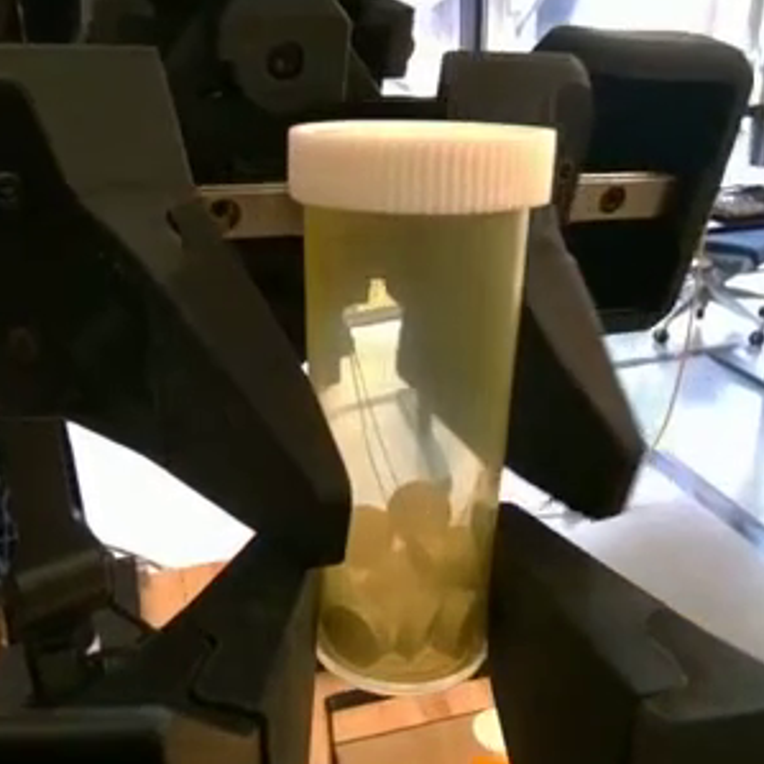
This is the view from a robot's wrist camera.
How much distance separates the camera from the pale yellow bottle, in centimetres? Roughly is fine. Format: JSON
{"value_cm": 8}
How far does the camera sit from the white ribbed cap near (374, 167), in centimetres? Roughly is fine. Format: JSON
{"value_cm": 8}
